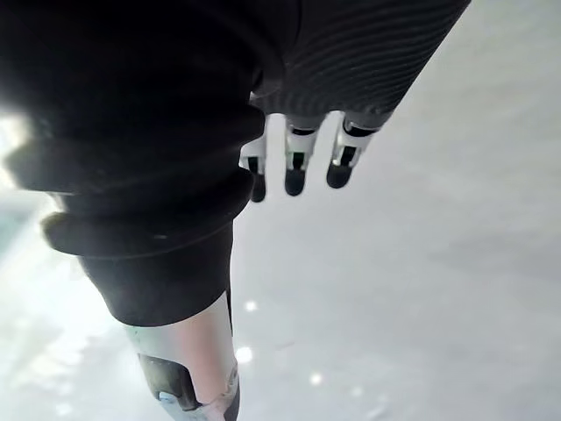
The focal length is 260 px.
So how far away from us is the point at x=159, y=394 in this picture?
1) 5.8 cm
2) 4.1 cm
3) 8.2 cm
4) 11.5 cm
3)
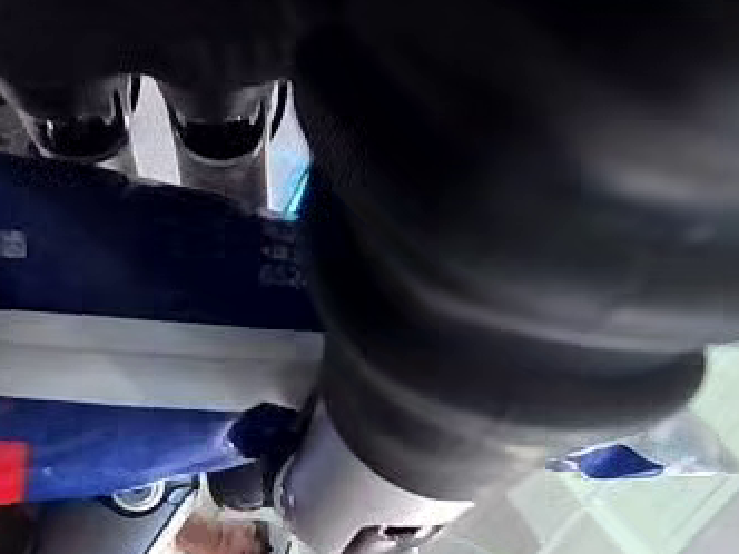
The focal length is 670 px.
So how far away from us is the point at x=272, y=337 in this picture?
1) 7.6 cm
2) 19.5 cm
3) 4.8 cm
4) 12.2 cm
4)
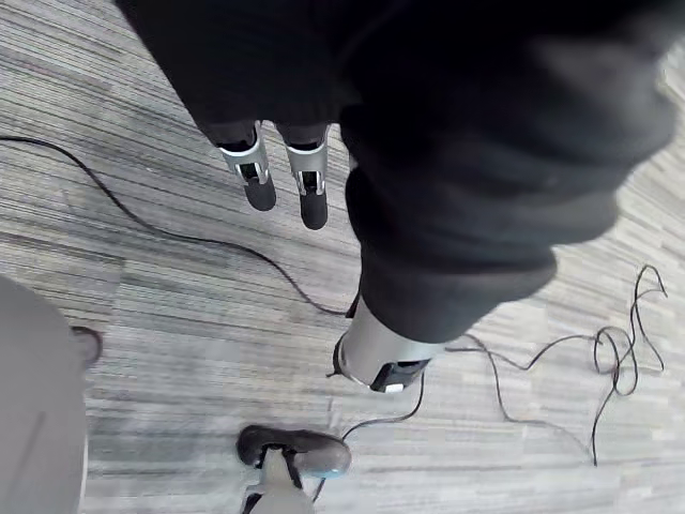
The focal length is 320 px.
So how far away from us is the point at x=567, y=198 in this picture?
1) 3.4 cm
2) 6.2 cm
2)
